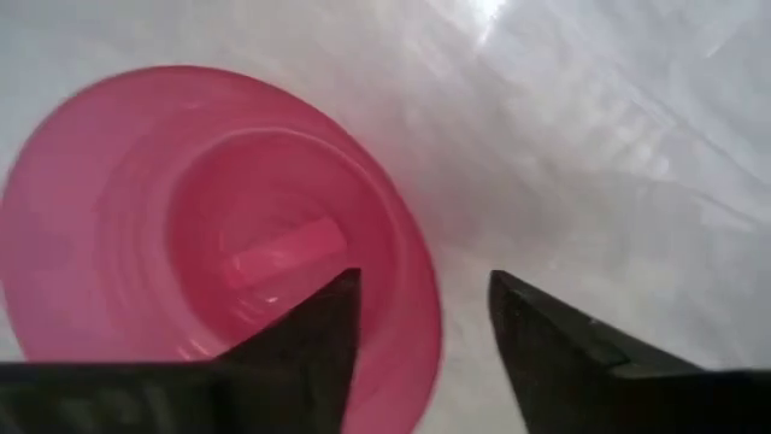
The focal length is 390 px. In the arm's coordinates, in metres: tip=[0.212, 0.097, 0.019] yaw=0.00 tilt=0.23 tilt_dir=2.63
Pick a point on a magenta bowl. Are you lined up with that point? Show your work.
Magenta bowl: pixel (206, 229)
Going straight down, the gripper lands at: (435, 257)
Gap right in the image ≈ -0.090 m
Gap up in the image ≈ 0.005 m
Image right, in the arm's axes = (cos(yaw), sin(yaw)) = (cos(0.00), sin(0.00)) = (1.000, 0.000)
Image up, in the arm's axes = (-sin(yaw), cos(yaw)) = (0.000, 1.000)
Move = gap right * image right + gap up * image up = -0.090 * (1.000, 0.000) + 0.005 * (0.000, 1.000) = (-0.090, 0.005) m
Goal = tip + move = (0.212, 0.097) + (-0.090, 0.005) = (0.122, 0.102) m
Distance to move = sqrt((-0.090)^2 + 0.005^2) = 0.090 m
Lined up (within 0.02 m)? 0.090 >= 0.02, so no
